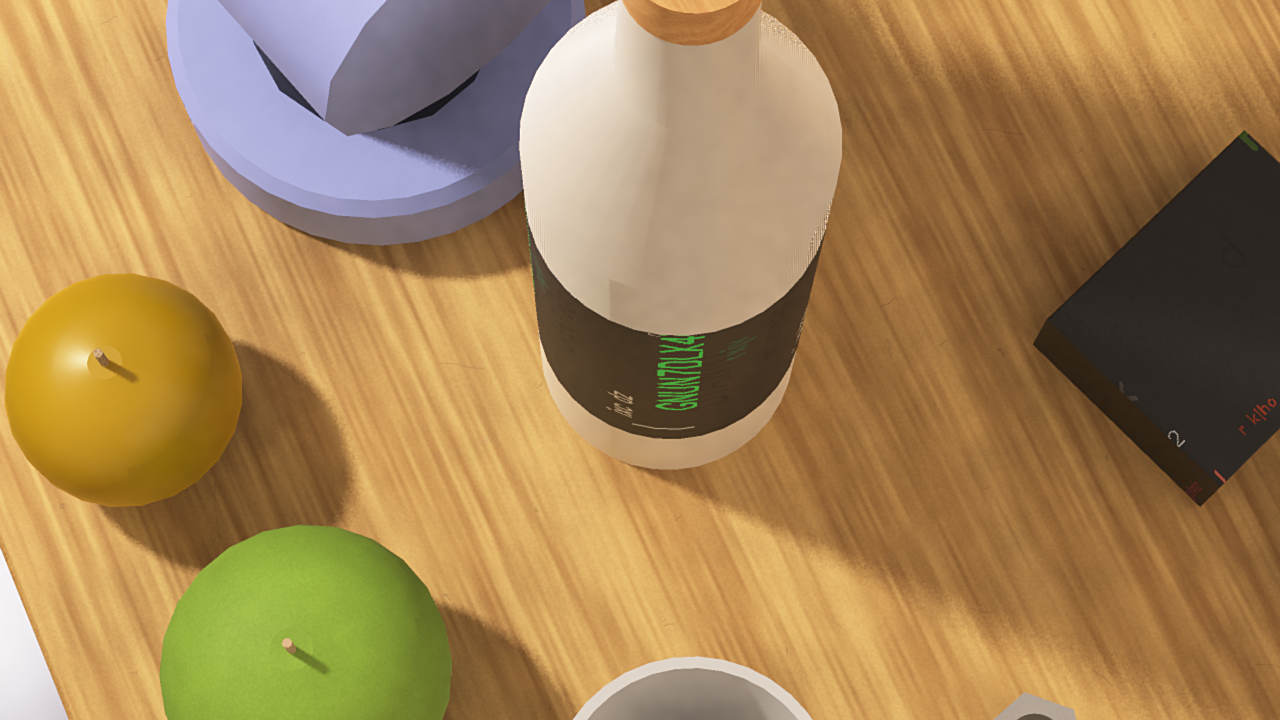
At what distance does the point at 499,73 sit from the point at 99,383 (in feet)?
0.494

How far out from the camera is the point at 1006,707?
797mm

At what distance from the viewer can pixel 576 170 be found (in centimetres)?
61.9

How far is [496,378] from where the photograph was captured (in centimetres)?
82.1

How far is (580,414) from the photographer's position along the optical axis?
2.591 ft

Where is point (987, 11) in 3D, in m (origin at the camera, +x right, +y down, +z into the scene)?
(0.108, -0.108, 0.853)

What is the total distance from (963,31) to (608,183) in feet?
0.881

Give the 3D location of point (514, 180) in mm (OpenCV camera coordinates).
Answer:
(-37, -54, 817)

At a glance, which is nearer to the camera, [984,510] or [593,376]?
[593,376]

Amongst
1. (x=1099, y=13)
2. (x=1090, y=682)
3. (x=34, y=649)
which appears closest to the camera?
(x=1090, y=682)

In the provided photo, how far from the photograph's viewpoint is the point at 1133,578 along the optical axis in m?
0.807

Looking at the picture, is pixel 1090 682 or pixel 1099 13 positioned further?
pixel 1099 13

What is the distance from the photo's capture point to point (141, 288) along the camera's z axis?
773 millimetres

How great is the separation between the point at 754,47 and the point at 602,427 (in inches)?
9.19

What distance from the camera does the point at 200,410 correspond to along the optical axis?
76.6 centimetres

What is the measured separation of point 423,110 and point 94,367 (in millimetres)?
123

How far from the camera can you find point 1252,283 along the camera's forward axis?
0.800m
